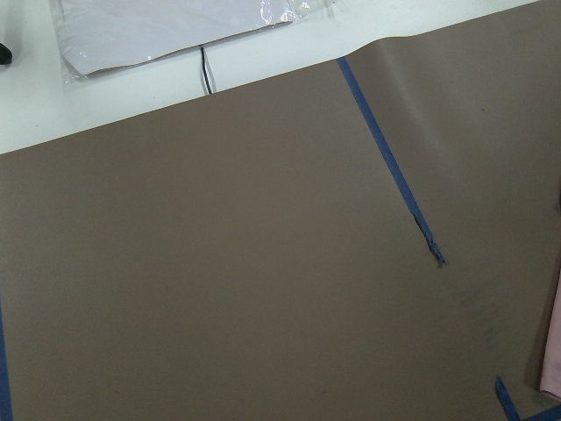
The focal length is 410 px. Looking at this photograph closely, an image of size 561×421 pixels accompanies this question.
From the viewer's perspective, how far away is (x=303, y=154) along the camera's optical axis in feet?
1.396

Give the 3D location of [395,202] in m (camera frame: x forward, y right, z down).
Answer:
(0.407, 0.115, -0.011)

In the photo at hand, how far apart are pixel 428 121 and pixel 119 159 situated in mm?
329

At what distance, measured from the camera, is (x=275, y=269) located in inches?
15.15

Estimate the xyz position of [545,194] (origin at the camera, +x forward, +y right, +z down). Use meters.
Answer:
(0.409, 0.267, -0.019)

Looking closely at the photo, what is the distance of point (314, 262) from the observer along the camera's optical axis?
1.268 feet

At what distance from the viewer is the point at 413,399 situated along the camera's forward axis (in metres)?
0.346

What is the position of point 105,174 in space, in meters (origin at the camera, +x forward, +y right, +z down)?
(0.419, -0.180, -0.039)

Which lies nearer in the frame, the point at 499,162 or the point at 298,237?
the point at 298,237

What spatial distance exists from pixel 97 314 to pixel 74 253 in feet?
0.212

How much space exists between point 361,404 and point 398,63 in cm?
35.9

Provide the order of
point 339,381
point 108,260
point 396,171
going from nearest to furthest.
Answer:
point 339,381, point 108,260, point 396,171

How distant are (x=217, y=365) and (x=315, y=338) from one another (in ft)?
0.291

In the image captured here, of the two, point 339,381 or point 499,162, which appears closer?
point 339,381

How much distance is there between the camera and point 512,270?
38.3 centimetres

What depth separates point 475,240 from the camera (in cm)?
39.3

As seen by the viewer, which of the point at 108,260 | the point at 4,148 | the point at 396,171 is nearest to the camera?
the point at 108,260

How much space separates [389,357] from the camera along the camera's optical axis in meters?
0.358

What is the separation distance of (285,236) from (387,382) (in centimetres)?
15.8

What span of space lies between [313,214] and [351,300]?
0.090m

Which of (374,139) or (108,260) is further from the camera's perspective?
(374,139)

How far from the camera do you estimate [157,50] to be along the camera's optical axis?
0.587 m

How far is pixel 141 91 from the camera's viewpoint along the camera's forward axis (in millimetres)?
564
